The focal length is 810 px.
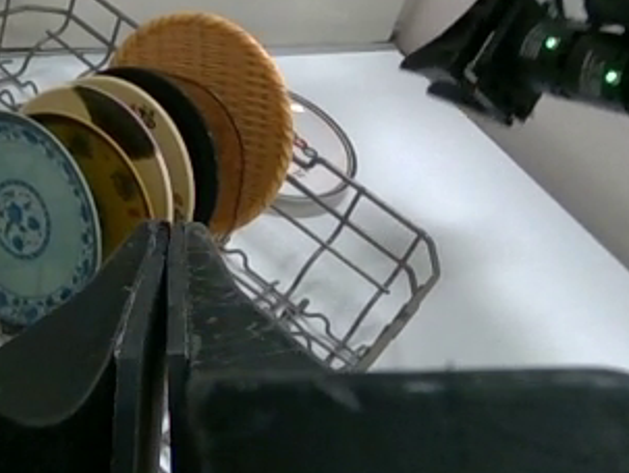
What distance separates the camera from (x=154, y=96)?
0.538 meters

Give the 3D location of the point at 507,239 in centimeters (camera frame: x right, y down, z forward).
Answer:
(18.8, 0.1, 84.4)

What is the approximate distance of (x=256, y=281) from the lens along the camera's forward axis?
65.4cm

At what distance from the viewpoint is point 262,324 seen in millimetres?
96

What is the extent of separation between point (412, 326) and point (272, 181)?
18.6 cm

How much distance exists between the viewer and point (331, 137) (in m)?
0.831

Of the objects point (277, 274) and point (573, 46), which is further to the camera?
point (277, 274)

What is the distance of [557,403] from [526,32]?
2.117ft

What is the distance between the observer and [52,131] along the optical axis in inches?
19.60

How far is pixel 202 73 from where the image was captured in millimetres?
605

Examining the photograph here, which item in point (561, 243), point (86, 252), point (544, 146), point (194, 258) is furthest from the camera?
point (544, 146)

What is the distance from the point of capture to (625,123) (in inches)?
35.75

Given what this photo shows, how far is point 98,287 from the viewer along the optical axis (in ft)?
0.350

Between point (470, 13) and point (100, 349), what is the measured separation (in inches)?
24.81

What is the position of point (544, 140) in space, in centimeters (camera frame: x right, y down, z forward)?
(26.4, -11.4, 97.9)

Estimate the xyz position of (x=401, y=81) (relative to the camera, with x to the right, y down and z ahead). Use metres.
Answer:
(0.105, -0.190, 1.003)

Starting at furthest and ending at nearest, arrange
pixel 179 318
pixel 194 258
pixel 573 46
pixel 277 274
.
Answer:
1. pixel 277 274
2. pixel 573 46
3. pixel 194 258
4. pixel 179 318

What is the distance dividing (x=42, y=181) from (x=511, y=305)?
18.06 inches

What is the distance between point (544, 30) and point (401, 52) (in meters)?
0.458

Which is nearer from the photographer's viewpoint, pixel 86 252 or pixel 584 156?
pixel 86 252

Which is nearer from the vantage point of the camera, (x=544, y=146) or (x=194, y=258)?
(x=194, y=258)

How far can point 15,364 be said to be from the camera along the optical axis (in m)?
0.081

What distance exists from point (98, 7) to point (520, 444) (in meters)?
0.814
